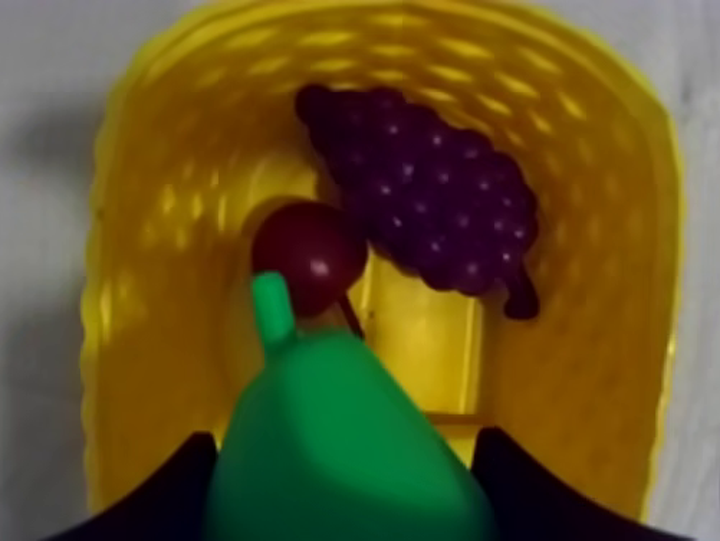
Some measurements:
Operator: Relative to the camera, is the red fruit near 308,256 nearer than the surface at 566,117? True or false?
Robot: False
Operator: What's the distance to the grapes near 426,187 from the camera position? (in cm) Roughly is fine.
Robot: 23 cm
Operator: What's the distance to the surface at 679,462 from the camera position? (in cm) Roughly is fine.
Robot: 29 cm
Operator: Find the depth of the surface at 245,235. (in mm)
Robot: 250 mm
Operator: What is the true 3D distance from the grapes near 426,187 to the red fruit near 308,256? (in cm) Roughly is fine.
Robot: 6 cm
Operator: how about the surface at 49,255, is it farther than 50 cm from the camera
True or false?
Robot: False
